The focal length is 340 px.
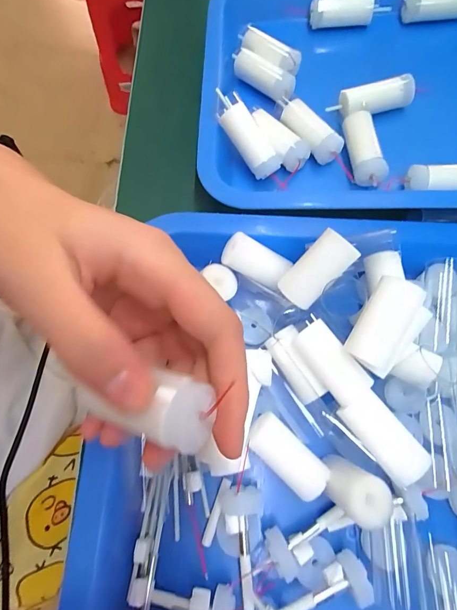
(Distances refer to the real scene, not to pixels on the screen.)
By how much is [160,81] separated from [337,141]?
0.48 m

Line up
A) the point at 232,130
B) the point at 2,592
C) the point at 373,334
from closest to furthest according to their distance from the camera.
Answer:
the point at 373,334
the point at 232,130
the point at 2,592

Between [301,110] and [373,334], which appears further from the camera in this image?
[301,110]

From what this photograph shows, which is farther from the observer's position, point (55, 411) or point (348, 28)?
point (55, 411)

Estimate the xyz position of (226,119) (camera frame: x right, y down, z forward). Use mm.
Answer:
(-1, -120, 211)

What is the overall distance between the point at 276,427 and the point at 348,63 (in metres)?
0.32

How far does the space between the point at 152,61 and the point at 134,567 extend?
0.66 meters

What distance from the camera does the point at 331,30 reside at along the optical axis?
0.891 feet

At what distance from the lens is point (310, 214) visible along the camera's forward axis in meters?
0.20

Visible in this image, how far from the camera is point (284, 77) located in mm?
241

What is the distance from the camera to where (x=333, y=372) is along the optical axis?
6.48 inches

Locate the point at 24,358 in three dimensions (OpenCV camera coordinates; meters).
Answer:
(-0.202, 0.052, 0.344)

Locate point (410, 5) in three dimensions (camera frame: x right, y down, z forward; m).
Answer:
(0.147, -0.242, 0.255)

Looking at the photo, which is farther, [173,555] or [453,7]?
[453,7]

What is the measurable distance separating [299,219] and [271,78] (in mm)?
129

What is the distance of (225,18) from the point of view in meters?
0.26

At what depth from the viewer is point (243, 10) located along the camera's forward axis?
265mm

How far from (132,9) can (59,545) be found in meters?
1.52

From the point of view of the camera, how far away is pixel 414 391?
0.620 ft

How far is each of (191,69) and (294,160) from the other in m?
0.43

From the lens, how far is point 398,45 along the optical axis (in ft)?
0.91

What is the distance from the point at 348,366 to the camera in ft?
0.55

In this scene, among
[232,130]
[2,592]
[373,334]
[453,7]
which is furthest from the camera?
[2,592]
